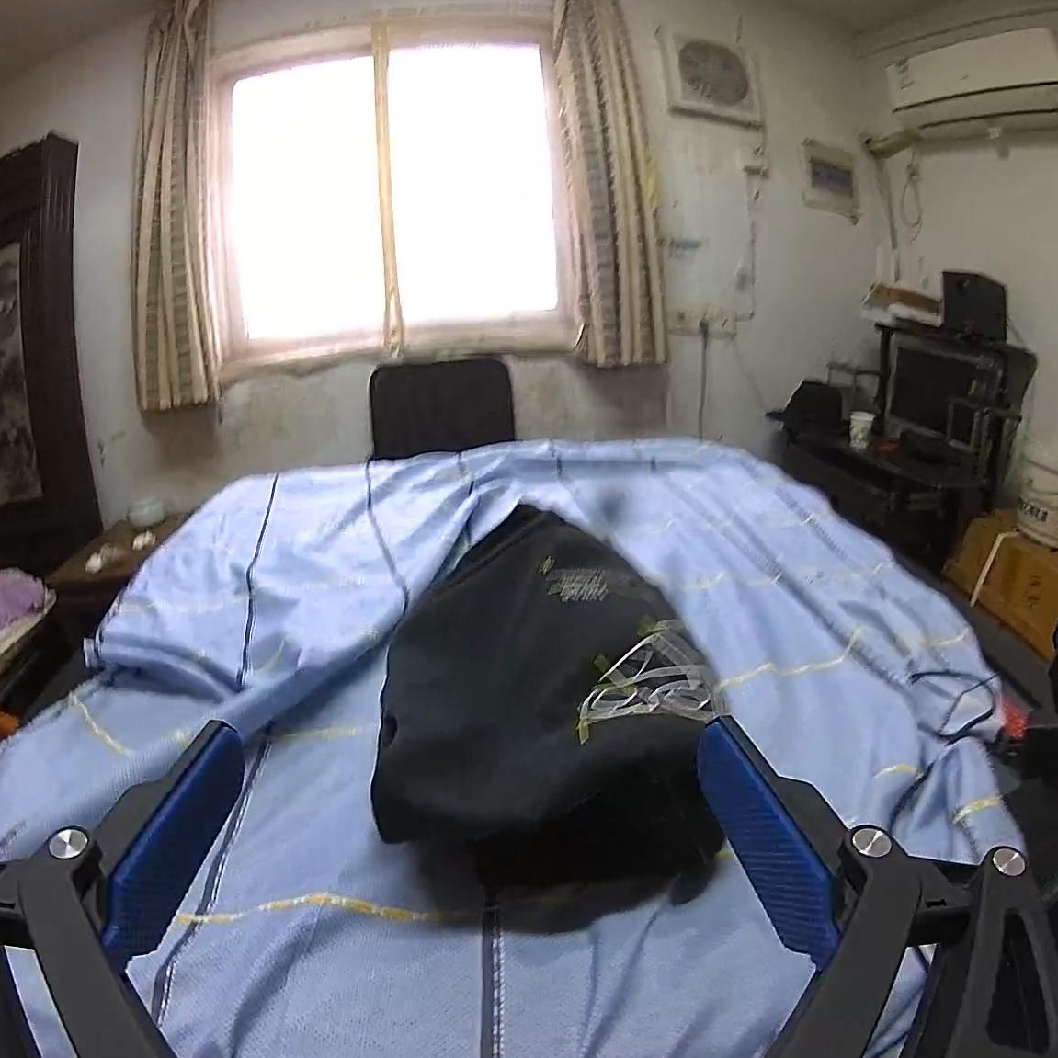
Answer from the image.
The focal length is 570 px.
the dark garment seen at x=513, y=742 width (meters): 0.154
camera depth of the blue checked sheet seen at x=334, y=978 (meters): 0.187
